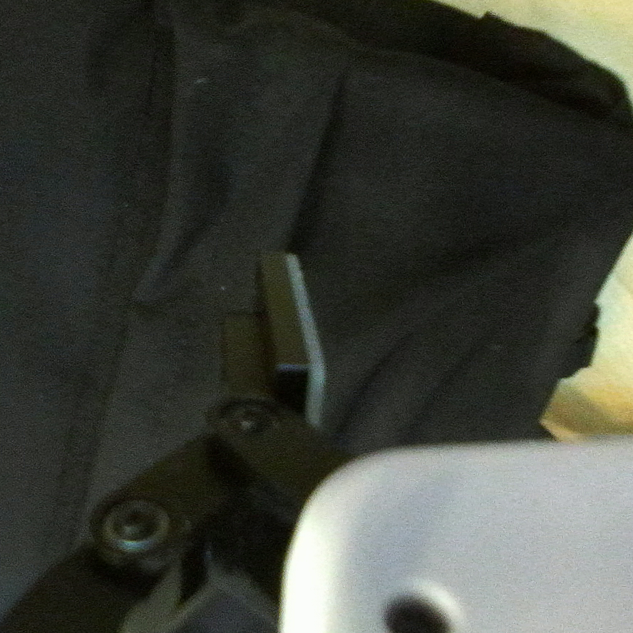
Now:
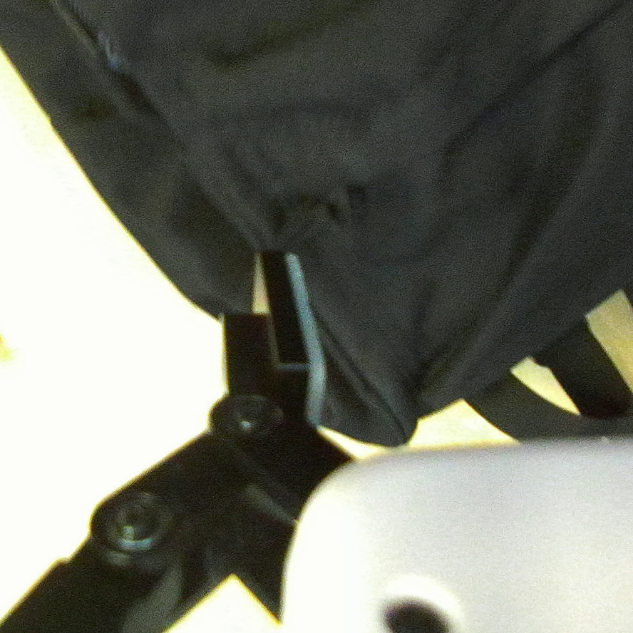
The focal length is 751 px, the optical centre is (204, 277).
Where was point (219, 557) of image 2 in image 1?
on the gripper
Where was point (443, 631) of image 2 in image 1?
on the gripper
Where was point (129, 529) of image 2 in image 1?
on the gripper
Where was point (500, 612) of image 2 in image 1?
on the gripper
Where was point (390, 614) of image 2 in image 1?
on the gripper
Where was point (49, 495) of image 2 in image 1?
out of view
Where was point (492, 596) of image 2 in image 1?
on the gripper
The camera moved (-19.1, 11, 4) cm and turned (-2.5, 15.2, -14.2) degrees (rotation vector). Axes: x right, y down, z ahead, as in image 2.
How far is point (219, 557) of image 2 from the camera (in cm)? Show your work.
Same point in image 1: it moves with the camera, so can't triangulate
Estimated depth ≈ 10.2 cm
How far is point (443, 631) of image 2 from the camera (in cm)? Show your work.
Same point in image 1: it moves with the camera, so can't triangulate
Estimated depth ≈ 6.4 cm
